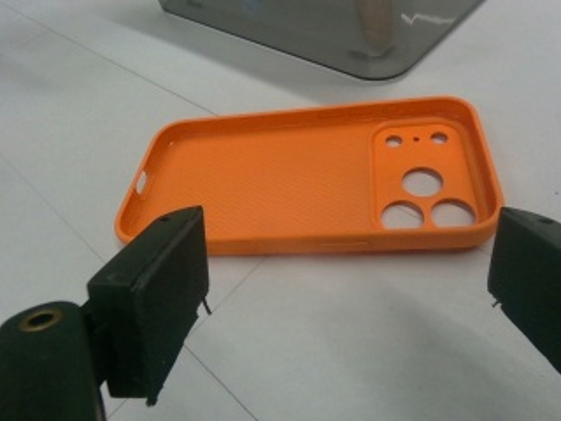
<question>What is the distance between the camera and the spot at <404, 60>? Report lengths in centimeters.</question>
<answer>~20.5 cm</answer>
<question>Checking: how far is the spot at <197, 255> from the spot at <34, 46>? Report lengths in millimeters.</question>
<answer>~317 mm</answer>
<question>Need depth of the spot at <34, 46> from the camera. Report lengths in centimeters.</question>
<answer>~31.5 cm</answer>
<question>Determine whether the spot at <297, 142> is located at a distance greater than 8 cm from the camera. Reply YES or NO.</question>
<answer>YES</answer>
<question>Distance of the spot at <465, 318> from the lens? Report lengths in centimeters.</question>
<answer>~12.0 cm</answer>
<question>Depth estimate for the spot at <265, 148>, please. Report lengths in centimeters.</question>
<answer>~18.5 cm</answer>
